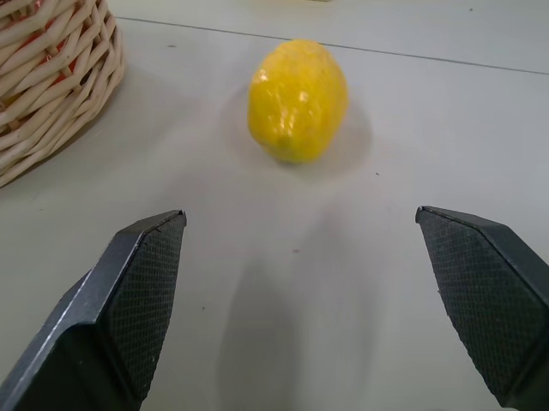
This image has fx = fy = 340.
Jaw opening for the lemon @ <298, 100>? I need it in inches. 1.9 in
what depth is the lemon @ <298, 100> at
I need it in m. 0.148 m
